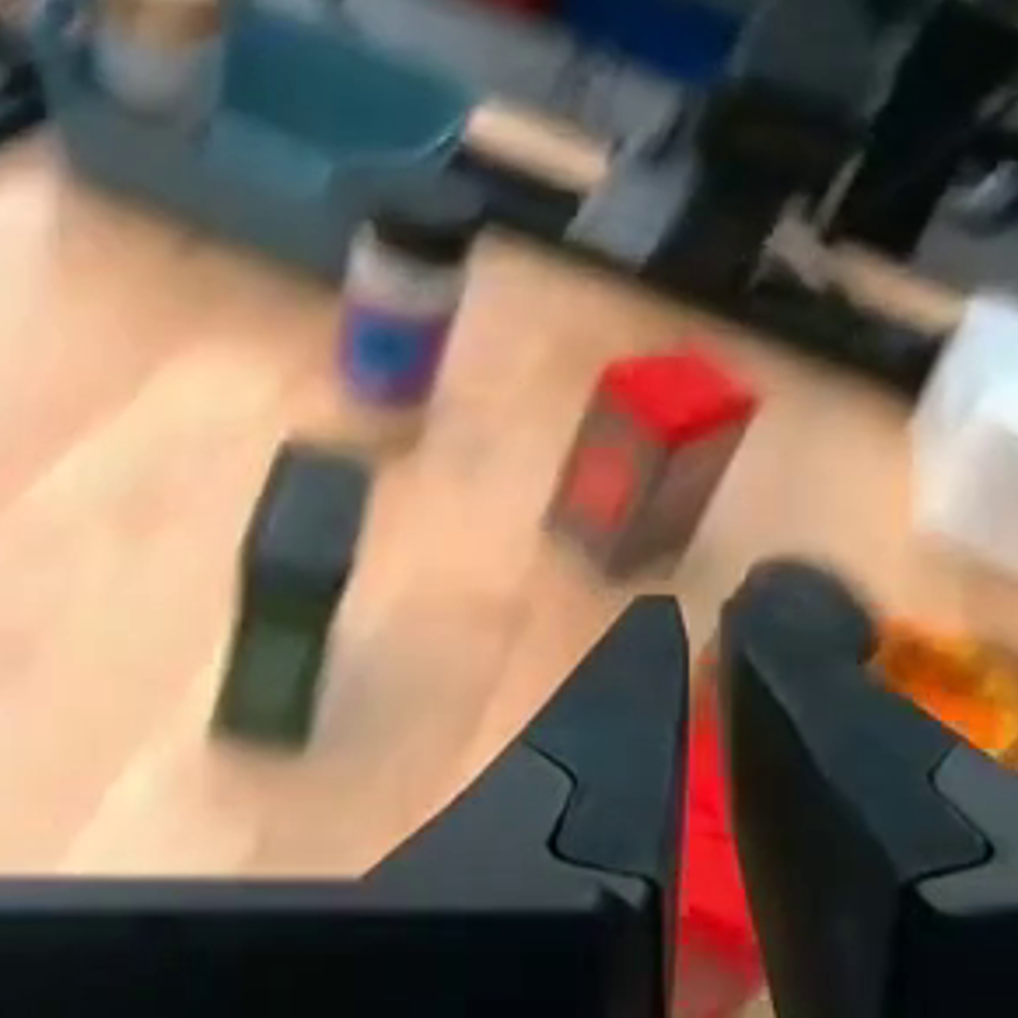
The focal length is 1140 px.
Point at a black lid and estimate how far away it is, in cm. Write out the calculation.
Pixel: (425, 222)
Endpoints: (387, 193), (474, 237)
Span in the image = √((474 - 387)² + (237 - 193)²) = 97 px
Real span ≈ 3.7 cm
Distance from the camera = focal length × real span / span in the image = 1140 × 3.7 / 97 = 43.5 cm
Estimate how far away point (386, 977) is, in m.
0.035
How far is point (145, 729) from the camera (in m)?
0.352
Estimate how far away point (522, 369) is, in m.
0.569
